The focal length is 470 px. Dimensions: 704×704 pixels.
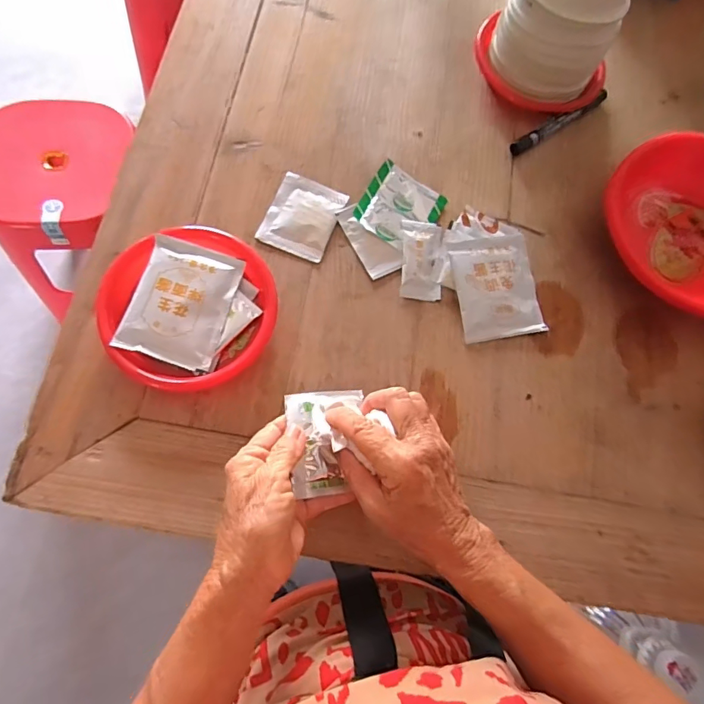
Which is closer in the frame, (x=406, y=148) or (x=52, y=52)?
(x=406, y=148)

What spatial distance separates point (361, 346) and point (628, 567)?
0.285 metres

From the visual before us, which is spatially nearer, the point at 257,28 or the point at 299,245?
the point at 299,245

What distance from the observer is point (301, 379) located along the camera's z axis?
1.339ft

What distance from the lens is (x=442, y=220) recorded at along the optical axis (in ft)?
1.505

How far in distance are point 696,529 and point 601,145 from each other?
375 millimetres

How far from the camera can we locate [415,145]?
1.598ft

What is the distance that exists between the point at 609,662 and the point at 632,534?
124 mm

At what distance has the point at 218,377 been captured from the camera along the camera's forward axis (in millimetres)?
394

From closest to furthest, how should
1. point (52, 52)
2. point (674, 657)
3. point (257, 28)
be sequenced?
point (257, 28)
point (674, 657)
point (52, 52)

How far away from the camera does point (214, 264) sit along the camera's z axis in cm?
40.6

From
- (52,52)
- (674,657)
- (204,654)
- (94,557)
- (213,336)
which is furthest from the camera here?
(52,52)

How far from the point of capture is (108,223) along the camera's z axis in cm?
43.2

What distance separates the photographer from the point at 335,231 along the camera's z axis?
1.468ft

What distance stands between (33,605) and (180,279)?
3.583 feet

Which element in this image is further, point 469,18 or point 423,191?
point 469,18

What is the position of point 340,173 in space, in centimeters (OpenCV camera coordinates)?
(-1.2, -17.7, 46.6)

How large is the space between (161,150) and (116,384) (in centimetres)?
23.3

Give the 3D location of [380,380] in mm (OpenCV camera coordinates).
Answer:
(25, 25, 414)

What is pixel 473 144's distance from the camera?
491 millimetres

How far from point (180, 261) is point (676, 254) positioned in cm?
47.4

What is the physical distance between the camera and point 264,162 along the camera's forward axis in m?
0.462

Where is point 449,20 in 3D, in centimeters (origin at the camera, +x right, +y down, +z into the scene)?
(11.2, -38.1, 53.9)
